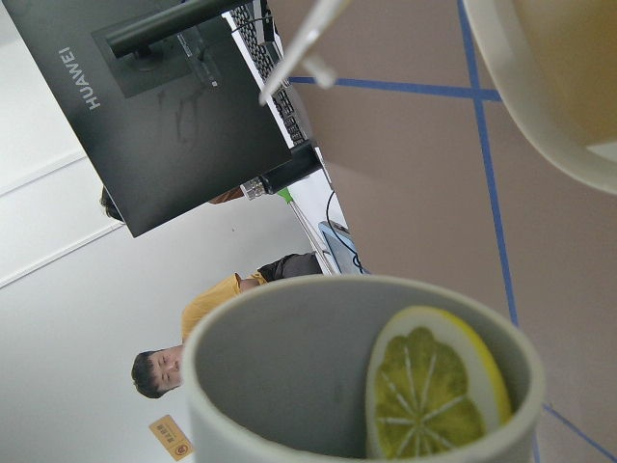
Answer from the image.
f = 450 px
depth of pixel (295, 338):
14 centimetres.
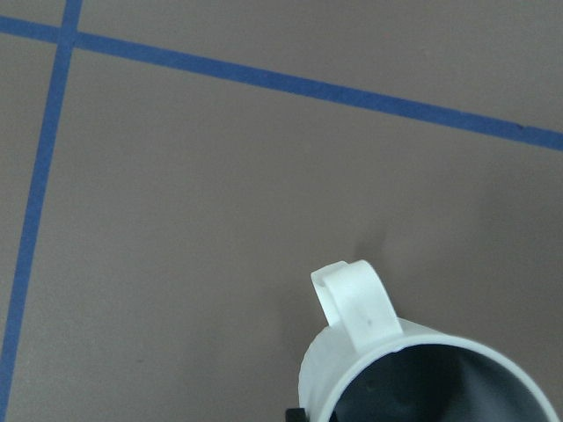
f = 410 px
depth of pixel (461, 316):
23 centimetres.
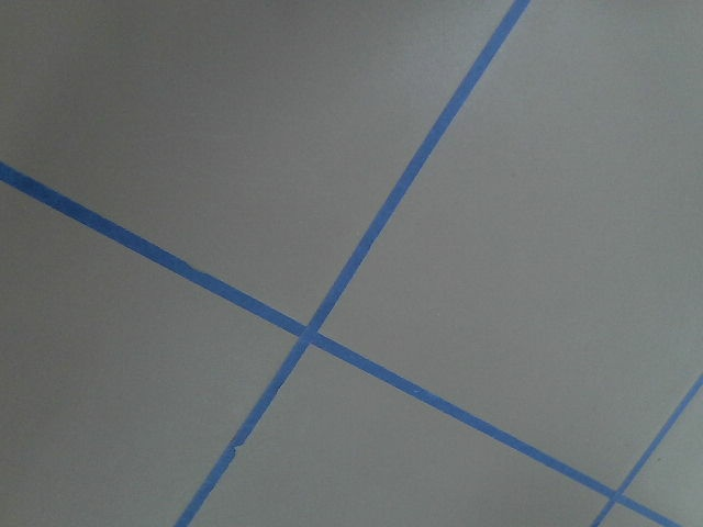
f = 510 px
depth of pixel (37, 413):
34 centimetres.
